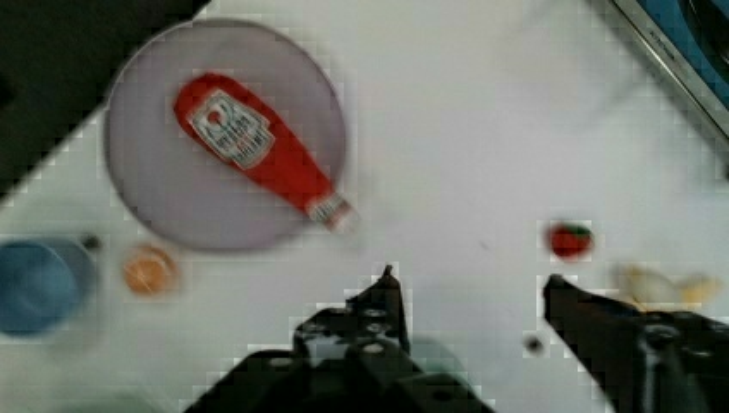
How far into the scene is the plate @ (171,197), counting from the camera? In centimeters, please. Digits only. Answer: 56.7
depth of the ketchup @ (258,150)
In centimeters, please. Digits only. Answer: 54.2
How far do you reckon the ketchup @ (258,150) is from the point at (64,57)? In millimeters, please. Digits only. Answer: 813
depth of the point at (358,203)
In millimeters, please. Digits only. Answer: 582
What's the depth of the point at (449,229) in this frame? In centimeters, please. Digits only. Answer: 58.4
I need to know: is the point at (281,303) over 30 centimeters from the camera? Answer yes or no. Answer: Yes.
